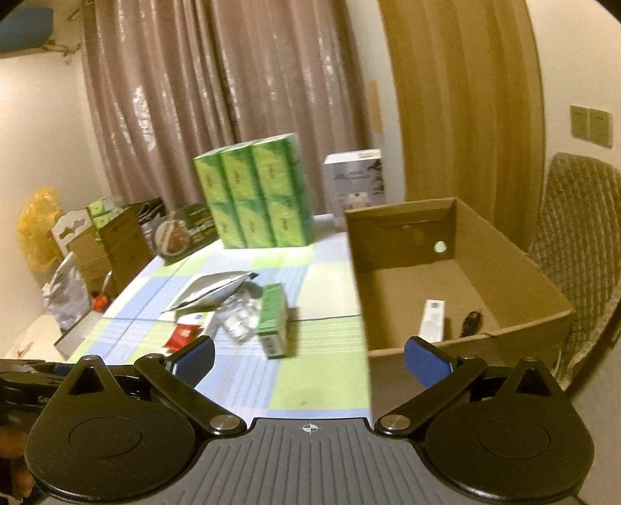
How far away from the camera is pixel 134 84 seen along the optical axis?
4.382ft

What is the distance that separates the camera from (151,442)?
0.149 feet

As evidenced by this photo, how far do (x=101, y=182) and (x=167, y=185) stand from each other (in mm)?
627

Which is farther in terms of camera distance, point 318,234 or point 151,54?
point 151,54

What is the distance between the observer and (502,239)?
0.326 meters

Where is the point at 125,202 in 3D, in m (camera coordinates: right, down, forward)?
(-1.337, -0.481, 1.779)

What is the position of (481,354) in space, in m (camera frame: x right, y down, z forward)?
(0.146, 0.073, 0.208)

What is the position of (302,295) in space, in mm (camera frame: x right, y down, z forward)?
(-12, 47, 532)

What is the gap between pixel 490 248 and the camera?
37.0 cm

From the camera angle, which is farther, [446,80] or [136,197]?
[136,197]

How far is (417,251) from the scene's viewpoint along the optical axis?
52.2cm

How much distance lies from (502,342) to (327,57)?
1.539m

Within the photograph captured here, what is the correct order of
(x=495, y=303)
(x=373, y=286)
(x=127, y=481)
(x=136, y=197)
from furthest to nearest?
(x=136, y=197) → (x=373, y=286) → (x=495, y=303) → (x=127, y=481)

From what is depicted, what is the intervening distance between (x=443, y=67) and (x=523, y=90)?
279 mm

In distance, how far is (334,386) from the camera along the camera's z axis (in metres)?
0.345

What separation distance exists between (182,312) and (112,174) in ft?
5.822

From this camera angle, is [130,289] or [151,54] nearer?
[130,289]

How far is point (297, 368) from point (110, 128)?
2090 millimetres

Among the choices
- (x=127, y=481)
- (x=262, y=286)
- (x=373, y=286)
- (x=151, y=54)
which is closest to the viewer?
(x=127, y=481)

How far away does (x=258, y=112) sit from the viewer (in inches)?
57.36

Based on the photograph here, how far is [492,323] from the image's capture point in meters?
0.369

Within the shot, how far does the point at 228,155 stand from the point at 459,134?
0.625 metres

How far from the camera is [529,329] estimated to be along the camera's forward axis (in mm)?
194
